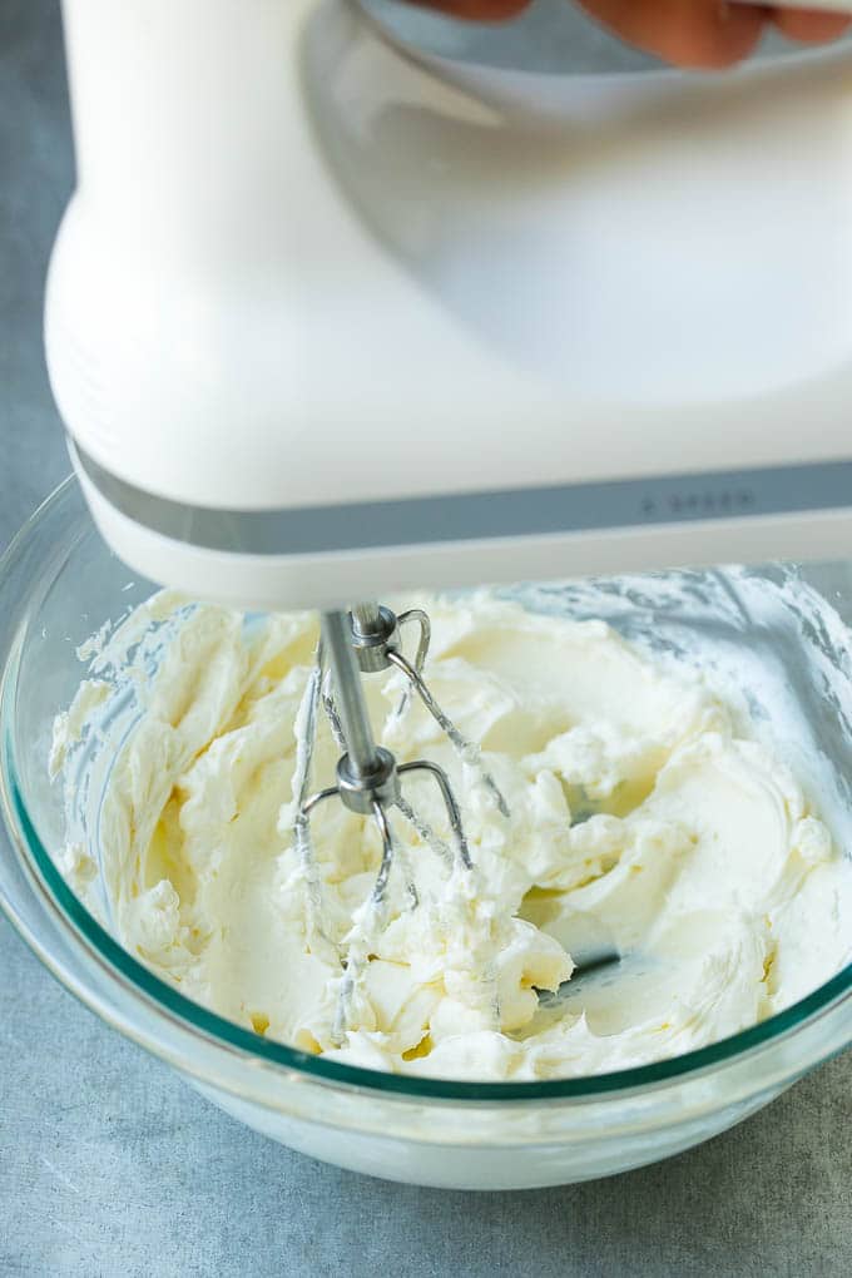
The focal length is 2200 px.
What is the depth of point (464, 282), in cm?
50.4
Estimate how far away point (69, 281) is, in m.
0.507
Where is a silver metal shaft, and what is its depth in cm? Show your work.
Location: (350, 694)
Endpoints: (331, 613), (367, 776)
Apparent span = √((367 - 331)² + (776 - 613)²) = 167 px
Real span ≈ 4.5 cm
Depth = focal length × real span / apparent span = 2200 × 4.5 / 167 = 59.3 cm
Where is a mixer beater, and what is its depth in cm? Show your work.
Location: (371, 767)
Endpoints: (340, 1039), (371, 602)
Apparent span = √((371 - 340)² + (1039 - 602)²) = 438 px
Real span ≈ 12.6 cm
Depth = focal length × real span / apparent span = 2200 × 12.6 / 438 = 63.3 cm
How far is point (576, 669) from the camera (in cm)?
82.0
